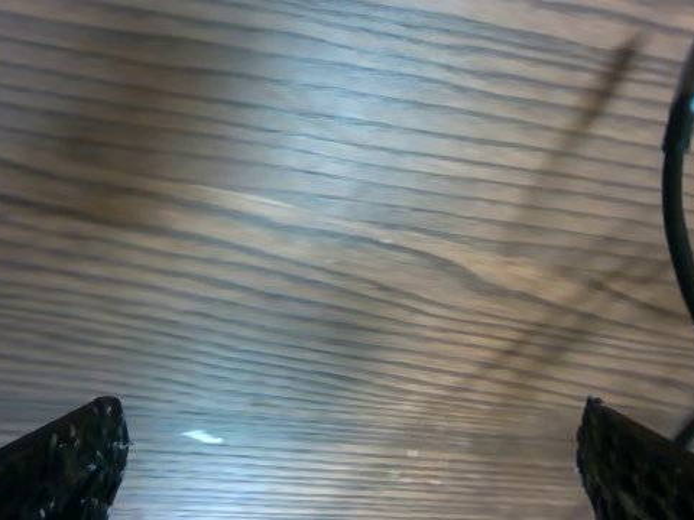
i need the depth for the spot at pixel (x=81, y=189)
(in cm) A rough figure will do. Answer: 13
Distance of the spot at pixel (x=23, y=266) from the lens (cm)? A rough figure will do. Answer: 13
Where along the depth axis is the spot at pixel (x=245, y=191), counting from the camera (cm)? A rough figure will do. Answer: 14
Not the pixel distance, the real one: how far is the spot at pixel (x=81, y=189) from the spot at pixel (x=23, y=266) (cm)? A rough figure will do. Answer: 3
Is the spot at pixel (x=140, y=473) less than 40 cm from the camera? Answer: Yes
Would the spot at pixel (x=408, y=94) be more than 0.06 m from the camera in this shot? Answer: Yes
